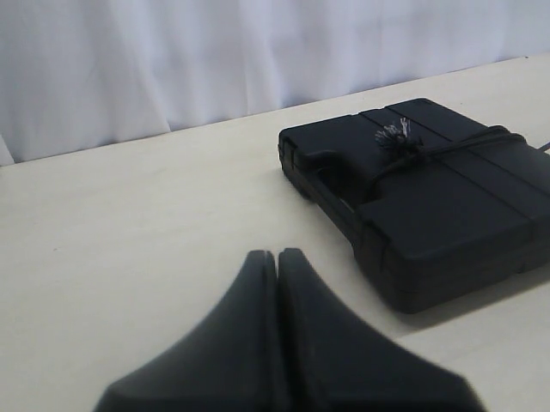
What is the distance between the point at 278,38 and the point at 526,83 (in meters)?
0.425

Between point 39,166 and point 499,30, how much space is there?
2.624ft

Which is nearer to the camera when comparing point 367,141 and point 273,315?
point 273,315

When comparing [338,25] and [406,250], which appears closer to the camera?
[406,250]

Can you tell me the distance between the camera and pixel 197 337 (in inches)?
2.89

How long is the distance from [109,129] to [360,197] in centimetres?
40.5

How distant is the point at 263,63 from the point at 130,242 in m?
0.348

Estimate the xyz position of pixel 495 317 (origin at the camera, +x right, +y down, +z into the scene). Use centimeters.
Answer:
(16.8, 9.9, 32.3)

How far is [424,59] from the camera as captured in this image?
29.49 inches

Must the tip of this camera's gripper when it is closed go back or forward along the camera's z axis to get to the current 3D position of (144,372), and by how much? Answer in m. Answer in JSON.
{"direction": "back", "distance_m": 0.058}

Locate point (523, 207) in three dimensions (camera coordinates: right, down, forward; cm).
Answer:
(19.5, 1.6, 33.4)

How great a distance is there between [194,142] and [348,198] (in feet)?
0.934

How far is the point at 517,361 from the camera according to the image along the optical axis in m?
0.291

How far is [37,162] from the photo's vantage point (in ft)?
2.010

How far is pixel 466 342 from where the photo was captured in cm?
30.8

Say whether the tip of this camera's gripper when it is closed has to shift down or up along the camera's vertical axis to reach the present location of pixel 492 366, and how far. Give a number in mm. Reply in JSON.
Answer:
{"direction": "down", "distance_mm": 90}

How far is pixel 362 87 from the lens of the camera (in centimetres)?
73.3

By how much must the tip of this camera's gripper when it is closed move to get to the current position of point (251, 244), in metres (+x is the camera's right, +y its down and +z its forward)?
(-0.024, 0.025, 0.300)

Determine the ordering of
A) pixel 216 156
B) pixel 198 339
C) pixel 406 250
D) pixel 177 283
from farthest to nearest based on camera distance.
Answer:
pixel 216 156 > pixel 177 283 > pixel 406 250 > pixel 198 339

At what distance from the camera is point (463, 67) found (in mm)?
791

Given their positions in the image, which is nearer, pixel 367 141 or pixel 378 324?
pixel 378 324

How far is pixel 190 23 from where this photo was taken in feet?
1.904

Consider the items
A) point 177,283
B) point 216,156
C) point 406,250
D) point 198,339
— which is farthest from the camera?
point 216,156

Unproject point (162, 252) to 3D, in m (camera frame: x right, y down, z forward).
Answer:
(-0.110, 0.065, 0.421)

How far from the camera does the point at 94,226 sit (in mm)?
469

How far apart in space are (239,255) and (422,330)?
174 mm

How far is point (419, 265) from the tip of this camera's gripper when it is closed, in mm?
204
